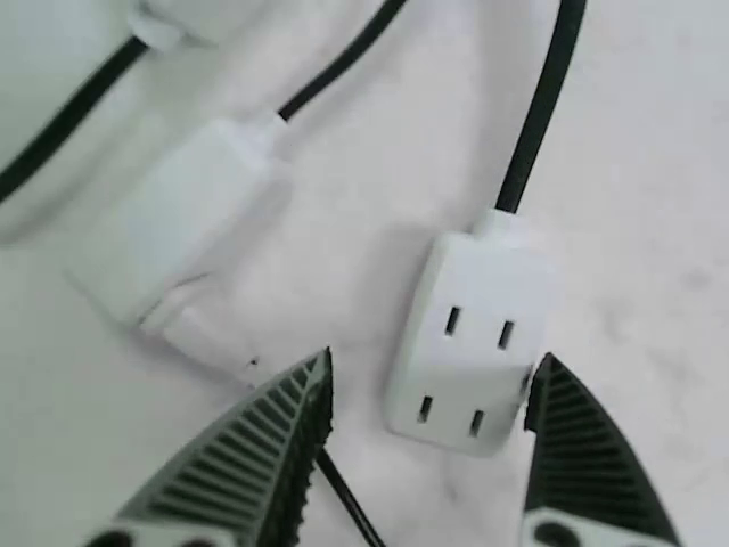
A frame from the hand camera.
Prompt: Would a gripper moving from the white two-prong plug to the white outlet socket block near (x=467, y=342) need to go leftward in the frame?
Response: no

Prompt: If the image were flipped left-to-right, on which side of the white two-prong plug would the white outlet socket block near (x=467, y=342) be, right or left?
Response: left

